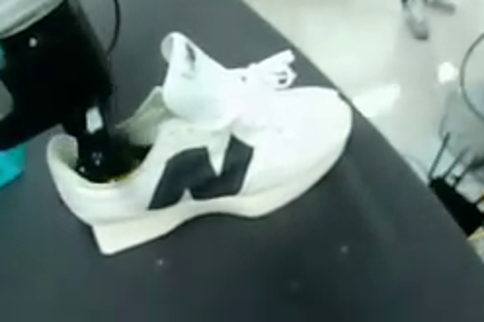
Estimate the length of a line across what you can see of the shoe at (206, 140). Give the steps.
Actual span: about 24.9 cm
Endpoints: (96, 238), (289, 68)
Span in the image = sqrt((289 - 96)^2 + (238 - 68)^2) = 257 px
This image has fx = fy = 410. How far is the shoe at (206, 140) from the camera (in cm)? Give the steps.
Depth = focal length * actual span / span in the image = 410 * 24.9 / 257 = 39.7 cm
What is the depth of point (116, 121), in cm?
51.4
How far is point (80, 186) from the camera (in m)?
0.34
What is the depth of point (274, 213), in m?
0.39
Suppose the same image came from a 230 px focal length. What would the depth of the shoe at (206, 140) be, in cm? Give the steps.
Depth = focal length * actual span / span in the image = 230 * 24.9 / 257 = 22.3 cm
